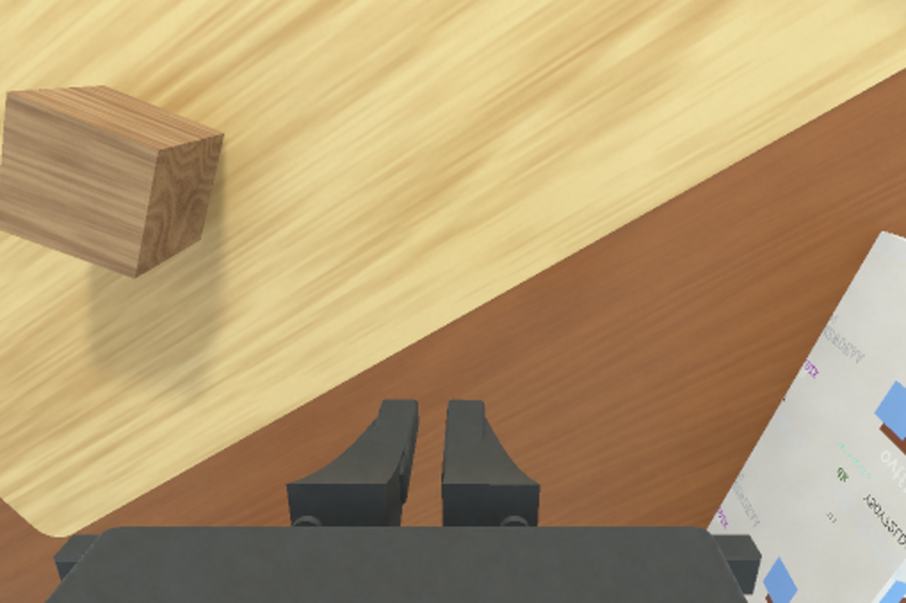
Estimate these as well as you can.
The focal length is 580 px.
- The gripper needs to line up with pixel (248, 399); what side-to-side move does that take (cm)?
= left: 7
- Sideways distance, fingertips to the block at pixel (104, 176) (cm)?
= left: 8
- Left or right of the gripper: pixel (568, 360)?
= right
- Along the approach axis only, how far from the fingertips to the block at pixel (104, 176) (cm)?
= 2
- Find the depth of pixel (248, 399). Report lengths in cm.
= 21
